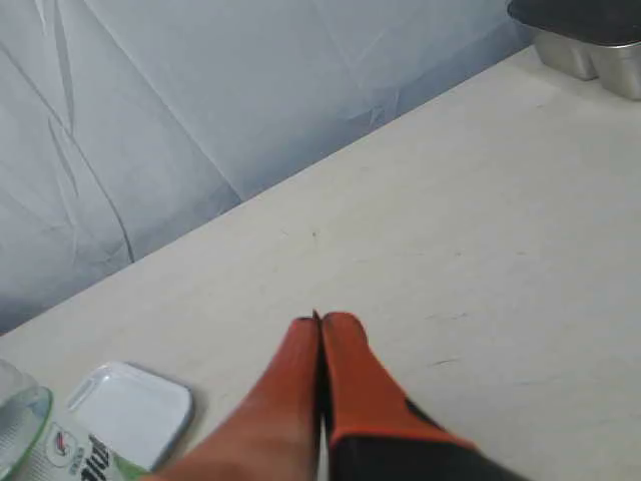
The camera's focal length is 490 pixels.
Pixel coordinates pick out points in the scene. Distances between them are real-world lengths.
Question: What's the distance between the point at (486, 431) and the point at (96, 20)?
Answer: 0.64 m

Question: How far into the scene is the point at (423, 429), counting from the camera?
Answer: 0.07 m

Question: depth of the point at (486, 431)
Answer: 0.29 m

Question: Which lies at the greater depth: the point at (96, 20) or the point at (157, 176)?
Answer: the point at (157, 176)

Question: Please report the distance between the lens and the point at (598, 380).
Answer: 0.28 m

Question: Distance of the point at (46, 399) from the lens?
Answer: 0.27 m

